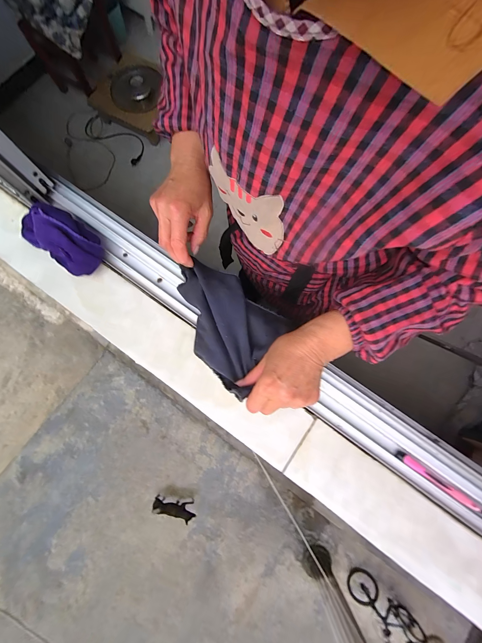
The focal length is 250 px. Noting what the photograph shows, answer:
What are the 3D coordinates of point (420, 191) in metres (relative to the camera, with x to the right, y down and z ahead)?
(0.114, -0.083, 0.159)

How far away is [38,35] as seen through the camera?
5.020 ft

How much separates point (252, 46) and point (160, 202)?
0.225 meters

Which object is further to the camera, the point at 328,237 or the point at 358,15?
the point at 328,237

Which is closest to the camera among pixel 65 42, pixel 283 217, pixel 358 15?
pixel 358 15

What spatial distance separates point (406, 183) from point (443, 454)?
0.387 m

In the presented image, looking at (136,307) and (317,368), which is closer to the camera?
(317,368)

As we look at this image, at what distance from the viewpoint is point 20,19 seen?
1.440 m

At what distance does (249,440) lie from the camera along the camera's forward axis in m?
0.365

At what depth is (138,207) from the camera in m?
1.565

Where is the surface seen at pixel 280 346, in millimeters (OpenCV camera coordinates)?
(51, 32, 322)

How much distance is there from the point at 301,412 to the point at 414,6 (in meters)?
0.384

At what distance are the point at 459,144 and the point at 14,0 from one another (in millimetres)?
2203

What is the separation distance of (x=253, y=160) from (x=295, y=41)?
7.9cm

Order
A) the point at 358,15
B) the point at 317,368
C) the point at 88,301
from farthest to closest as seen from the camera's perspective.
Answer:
the point at 88,301
the point at 317,368
the point at 358,15

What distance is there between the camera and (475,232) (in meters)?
0.152

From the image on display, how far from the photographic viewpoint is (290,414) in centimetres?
37.7

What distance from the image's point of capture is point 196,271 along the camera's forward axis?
0.386 meters

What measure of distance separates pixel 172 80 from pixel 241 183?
0.770 feet

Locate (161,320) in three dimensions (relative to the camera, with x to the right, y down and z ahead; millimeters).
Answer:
(-128, -2, 401)

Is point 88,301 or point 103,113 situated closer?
point 88,301

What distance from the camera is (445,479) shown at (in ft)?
1.171

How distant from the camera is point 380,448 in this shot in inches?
14.50
